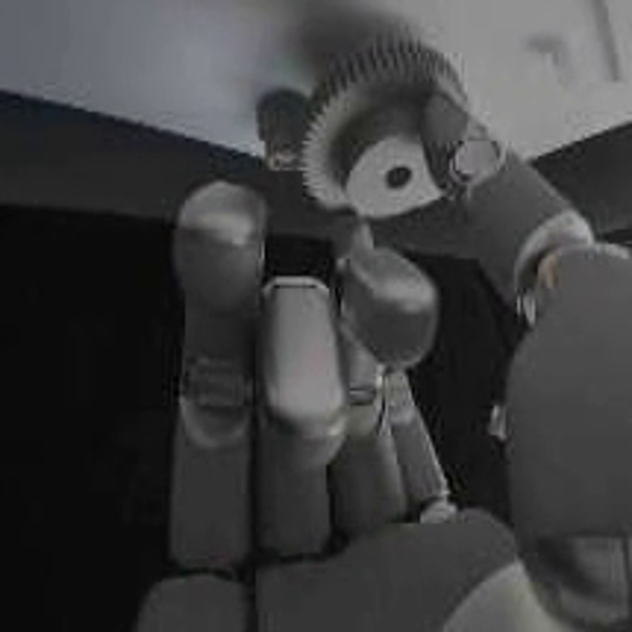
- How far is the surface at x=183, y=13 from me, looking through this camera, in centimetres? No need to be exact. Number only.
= 11
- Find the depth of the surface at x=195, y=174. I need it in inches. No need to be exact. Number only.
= 9
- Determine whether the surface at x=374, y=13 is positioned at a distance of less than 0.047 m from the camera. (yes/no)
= No.
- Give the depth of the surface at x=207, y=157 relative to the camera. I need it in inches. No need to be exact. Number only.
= 8
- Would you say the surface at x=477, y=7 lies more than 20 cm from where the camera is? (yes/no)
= No.
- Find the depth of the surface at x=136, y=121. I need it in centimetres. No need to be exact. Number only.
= 17
